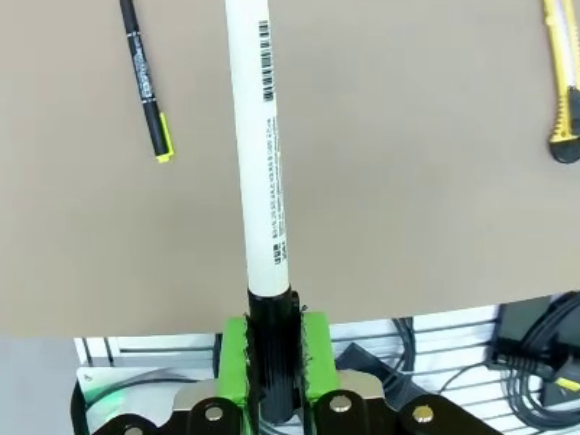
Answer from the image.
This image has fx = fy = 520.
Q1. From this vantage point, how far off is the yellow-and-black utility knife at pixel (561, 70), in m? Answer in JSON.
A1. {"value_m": 0.36}

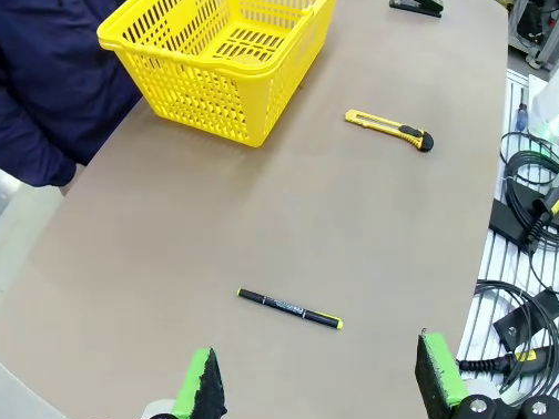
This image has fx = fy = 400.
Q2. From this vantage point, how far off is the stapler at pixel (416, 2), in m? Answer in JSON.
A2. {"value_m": 0.78}

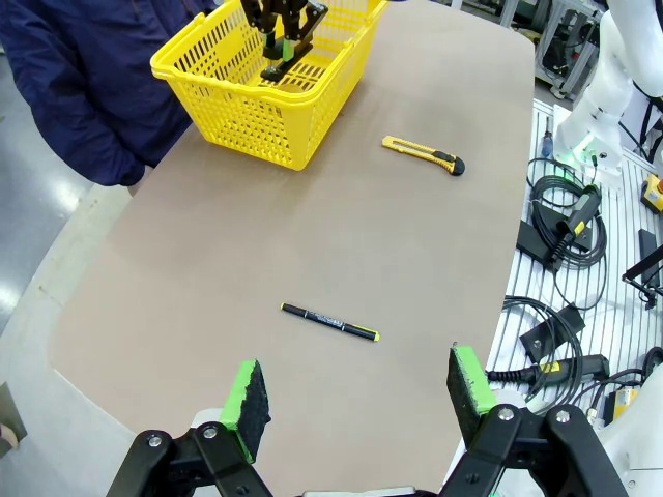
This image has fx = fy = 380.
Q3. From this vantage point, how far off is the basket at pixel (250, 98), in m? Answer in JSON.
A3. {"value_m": 0.43}

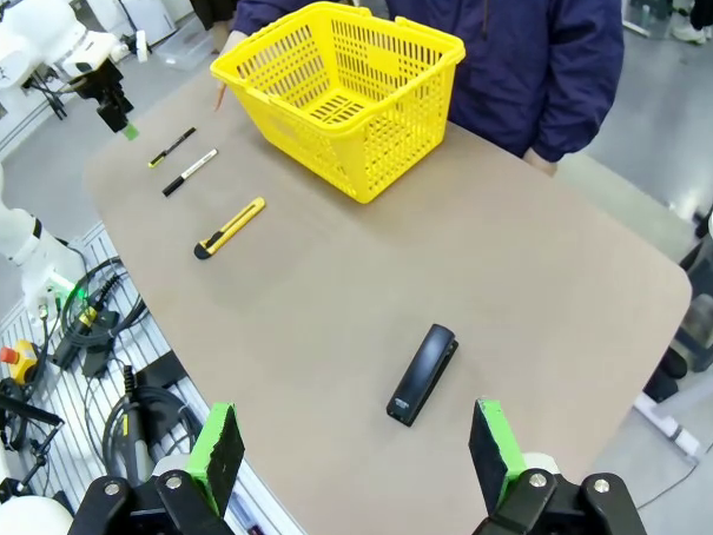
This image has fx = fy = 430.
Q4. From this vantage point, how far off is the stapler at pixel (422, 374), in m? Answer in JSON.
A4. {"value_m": 0.46}

